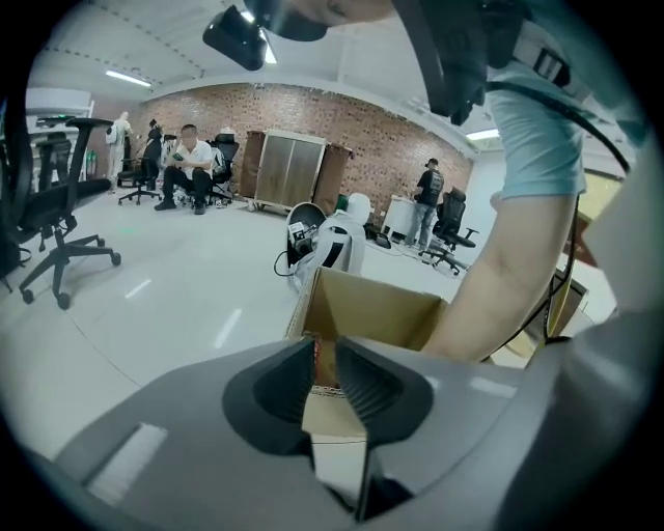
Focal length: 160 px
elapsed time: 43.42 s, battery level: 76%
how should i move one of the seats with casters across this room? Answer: hold it by the backrest and roll it slowly over the floor so it doesn't bump anyone.
Tell me the distance between the camera and the spot seen at [372, 310]. Answer: 0.46 m
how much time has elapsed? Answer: 43.42 s have elapsed.
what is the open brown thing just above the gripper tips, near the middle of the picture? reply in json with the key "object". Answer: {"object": "cardboard box"}
Distance of the spot at [329, 341] from the lens? Answer: 0.52 m
how far is the spot seen at [372, 310] from the spot at [423, 145] in real life Answer: 3.88 m
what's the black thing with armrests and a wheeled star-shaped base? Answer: an office chair
